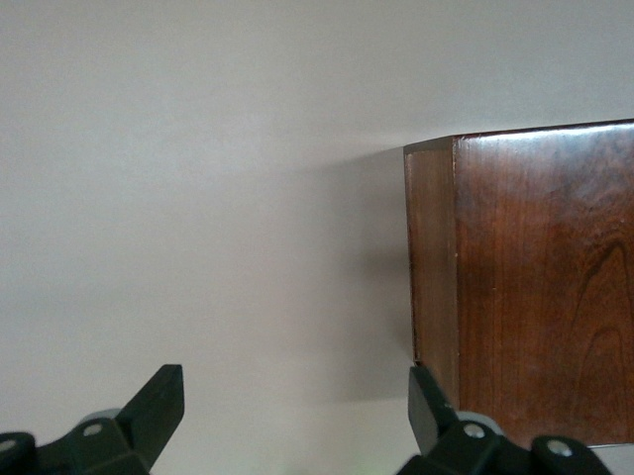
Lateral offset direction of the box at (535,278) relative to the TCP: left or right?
right
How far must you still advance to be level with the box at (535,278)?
~21.7 cm
